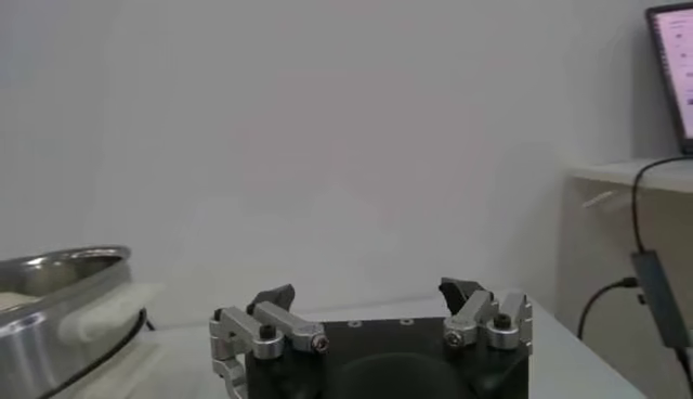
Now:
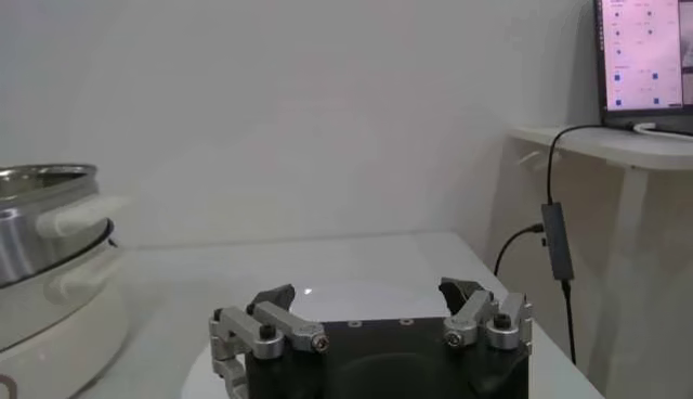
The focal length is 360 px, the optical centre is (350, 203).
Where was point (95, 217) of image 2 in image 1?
[125, 313]
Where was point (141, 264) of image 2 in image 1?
[177, 345]
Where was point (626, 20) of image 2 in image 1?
[690, 40]
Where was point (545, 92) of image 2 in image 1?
[604, 126]
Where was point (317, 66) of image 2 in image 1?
[354, 122]
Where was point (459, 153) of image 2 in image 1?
[515, 200]
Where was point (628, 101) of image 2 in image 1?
out of view
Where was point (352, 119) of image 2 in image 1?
[394, 173]
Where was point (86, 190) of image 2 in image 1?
[117, 279]
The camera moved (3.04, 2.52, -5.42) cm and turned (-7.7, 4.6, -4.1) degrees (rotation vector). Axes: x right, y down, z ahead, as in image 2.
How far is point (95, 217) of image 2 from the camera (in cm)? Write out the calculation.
Match in image 1: (125, 313)
Lens distortion: small
Corrected for the turn = (125, 313) rotated by (7.7, -4.6, 4.1) degrees = (84, 249)
Shift in y = 249 - 217 = 32 px
Pixels from centre = 249 - 203 = 46 px
Depth = (focal length · move down - pixels from centre · move ahead) / shift = (360 · 2.52 - 46 · (-5.42)) / 32 = (907.2 - (-249.32)) / 32 = 1156.52 / 32 = 36.1 cm
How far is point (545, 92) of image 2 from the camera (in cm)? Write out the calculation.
Match in image 1: (604, 126)
Lens distortion: small
Corrected for the turn = (604, 126) rotated by (7.7, -4.6, 4.1) degrees = (577, 97)
Shift in x = 577 - 545 = 32 px
Pixels from centre = 577 - 350 = 227 px
Depth = (focal length · move right - pixels from centre · move ahead) / shift = (360 · 3.04 - 227 · (-5.42)) / 32 = (1094.4 - (-1230.34)) / 32 = 2324.74 / 32 = 72.6 cm
